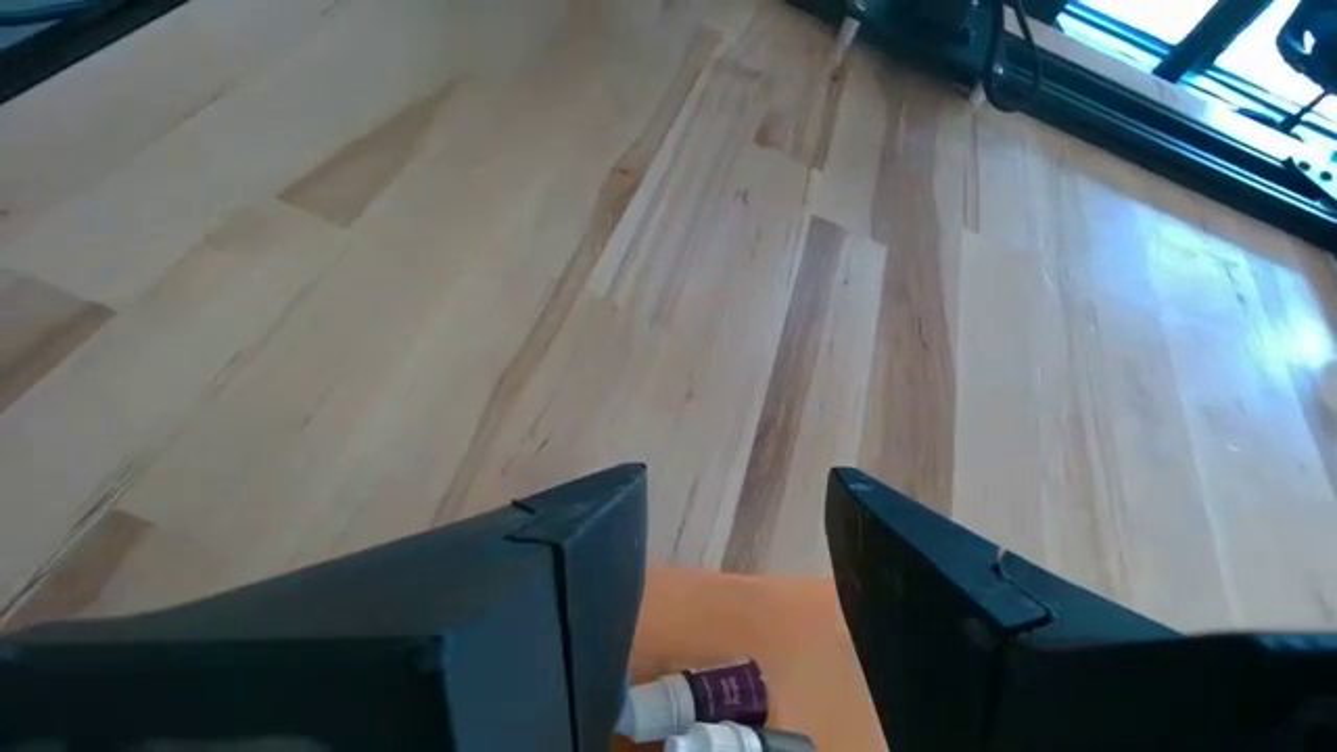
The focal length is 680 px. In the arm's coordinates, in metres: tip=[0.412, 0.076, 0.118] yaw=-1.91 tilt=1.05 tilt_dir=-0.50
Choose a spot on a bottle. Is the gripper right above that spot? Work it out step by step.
Bottle: pixel (707, 696)
Going straight down, the gripper lands at: (609, 683)
Offset right in the image ~ 0.025 m
Offset up in the image ~ -0.006 m
Image right, in the arm's axes = (cos(yaw), sin(yaw)) = (cos(-1.91), sin(-1.91)) = (-0.333, -0.943)
Image up, in the arm's axes = (-sin(yaw), cos(yaw)) = (0.943, -0.333)
Move = offset right * image right + offset up * image up = 0.025 * (-0.333, -0.943) + (-0.006) * (0.943, -0.333) = (-0.014, -0.022) m
Target = tip + move = (0.412, 0.076) + (-0.014, -0.022) = (0.398, 0.054) m
Length of the move = sqrt((-0.014)**2 + (-0.022)**2) = 0.026 m
Lined up (within 0.02 m)? 0.026 >= 0.02, so no
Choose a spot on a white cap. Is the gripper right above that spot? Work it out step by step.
White cap: pixel (657, 717)
Going straight down, the gripper lands at: (609, 683)
Offset right in the image ~ 0.011 m
Offset up in the image ~ -0.011 m
Image right, in the arm's axes = (cos(yaw), sin(yaw)) = (cos(-1.91), sin(-1.91)) = (-0.333, -0.943)
Image up, in the arm's axes = (-sin(yaw), cos(yaw)) = (0.943, -0.333)
Move = offset right * image right + offset up * image up = 0.011 * (-0.333, -0.943) + (-0.011) * (0.943, -0.333) = (-0.014, -0.007) m
Target = tip + move = (0.412, 0.076) + (-0.014, -0.007) = (0.398, 0.069) m
Length of the move = sqrt((-0.014)**2 + (-0.007)**2) = 0.016 m
Lined up (within 0.02 m)? 0.016 < 0.02, so yes
